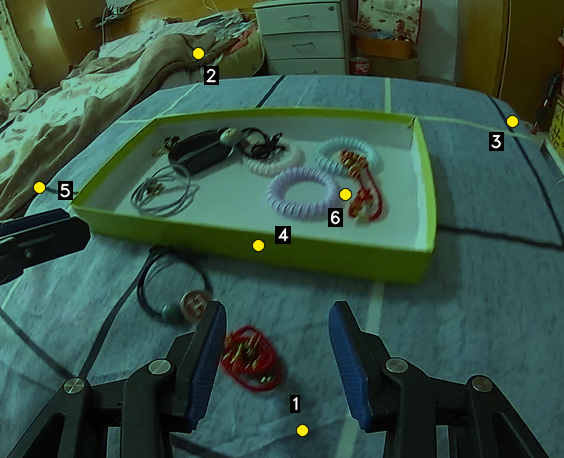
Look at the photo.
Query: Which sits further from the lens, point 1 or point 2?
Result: point 2
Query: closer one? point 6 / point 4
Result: point 4
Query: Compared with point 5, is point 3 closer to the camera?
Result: Yes
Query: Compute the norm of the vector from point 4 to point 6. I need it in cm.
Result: 8.4
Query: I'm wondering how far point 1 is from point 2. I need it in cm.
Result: 134.3
